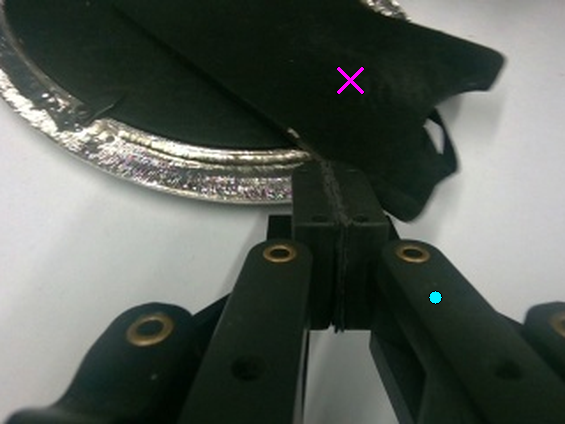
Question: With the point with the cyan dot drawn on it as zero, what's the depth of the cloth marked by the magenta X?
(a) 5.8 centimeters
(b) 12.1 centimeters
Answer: (a) 5.8 centimeters

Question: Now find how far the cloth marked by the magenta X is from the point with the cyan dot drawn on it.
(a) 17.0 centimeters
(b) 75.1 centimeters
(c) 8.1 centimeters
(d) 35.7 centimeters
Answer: (c) 8.1 centimeters

